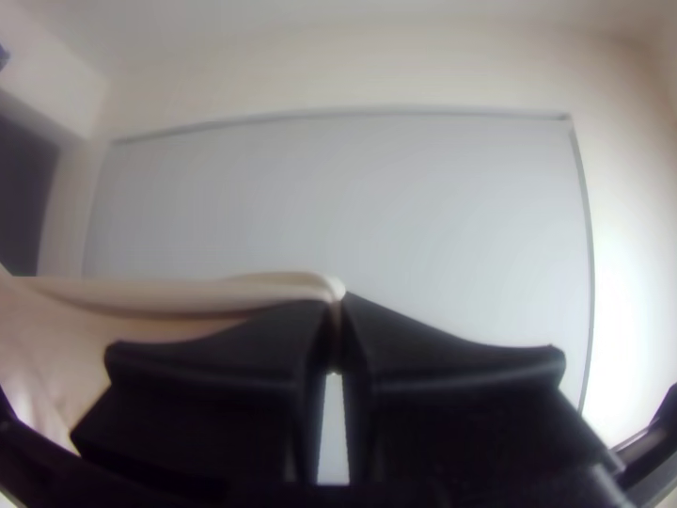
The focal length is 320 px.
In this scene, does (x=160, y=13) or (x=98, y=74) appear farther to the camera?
(x=98, y=74)

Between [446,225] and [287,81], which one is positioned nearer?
[446,225]

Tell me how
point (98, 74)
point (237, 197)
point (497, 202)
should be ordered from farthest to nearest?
point (98, 74) > point (237, 197) > point (497, 202)

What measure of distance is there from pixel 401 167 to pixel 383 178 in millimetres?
59

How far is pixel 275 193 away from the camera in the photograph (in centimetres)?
92.7

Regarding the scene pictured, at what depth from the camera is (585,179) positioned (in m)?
0.74

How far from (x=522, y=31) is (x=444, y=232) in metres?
0.84

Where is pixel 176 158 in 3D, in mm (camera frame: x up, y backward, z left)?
(333, -1032, 592)

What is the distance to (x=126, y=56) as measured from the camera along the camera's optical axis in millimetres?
1096

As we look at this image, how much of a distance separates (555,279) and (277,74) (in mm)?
1102

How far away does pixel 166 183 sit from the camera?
1.02m

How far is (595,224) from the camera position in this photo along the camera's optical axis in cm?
72.4

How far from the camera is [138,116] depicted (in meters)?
1.12

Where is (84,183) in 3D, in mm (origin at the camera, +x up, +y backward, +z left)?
(290, -1155, 1210)

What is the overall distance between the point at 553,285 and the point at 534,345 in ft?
0.56

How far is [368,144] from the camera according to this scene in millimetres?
891

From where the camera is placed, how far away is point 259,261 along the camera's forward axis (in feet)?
2.98

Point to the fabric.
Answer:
(73, 330)
